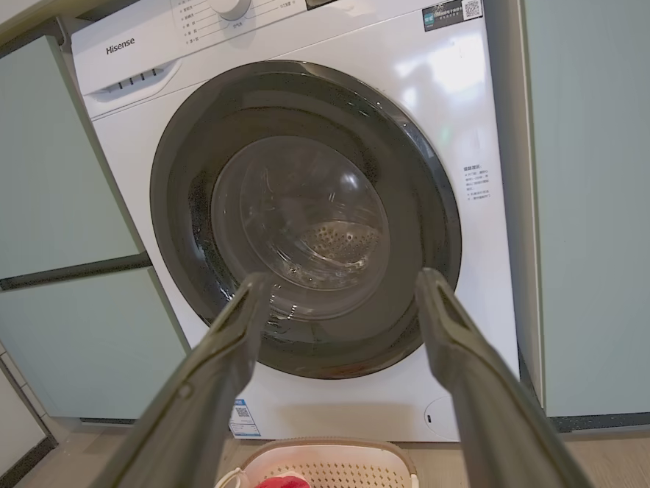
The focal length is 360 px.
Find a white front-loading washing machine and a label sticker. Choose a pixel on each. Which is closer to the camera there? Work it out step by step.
White front-loading washing machine: at (293, 115), depth ≈ 47.5 cm
Label sticker: at (460, 10), depth ≈ 41.6 cm
Compare the depths: 41.6 < 47.5
Answer: label sticker
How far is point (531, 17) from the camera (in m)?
0.408
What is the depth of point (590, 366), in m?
0.543
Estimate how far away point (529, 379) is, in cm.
59.7
